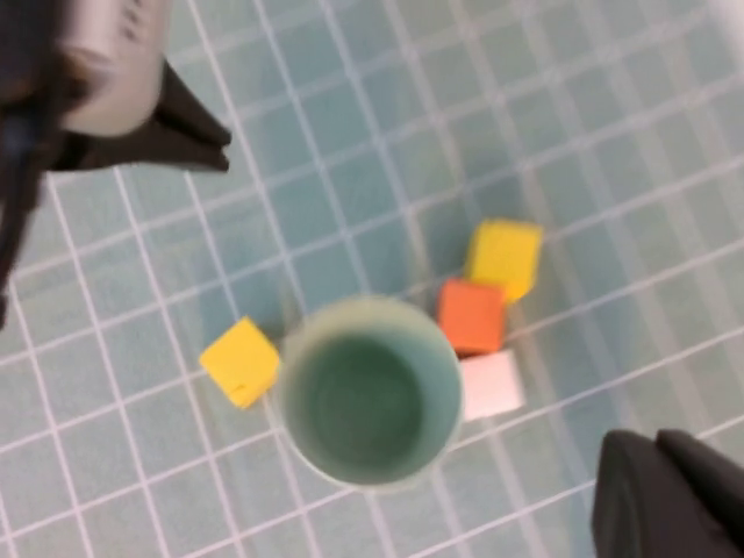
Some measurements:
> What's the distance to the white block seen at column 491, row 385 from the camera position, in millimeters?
Approximately 395 mm.
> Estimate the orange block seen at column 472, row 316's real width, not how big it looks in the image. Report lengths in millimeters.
Something like 38 mm.
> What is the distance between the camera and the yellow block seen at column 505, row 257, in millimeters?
404 mm.
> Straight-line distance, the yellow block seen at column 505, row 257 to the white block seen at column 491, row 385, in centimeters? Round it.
Best guess: 7 cm.
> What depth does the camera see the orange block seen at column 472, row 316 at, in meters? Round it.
Maybe 0.39 m.
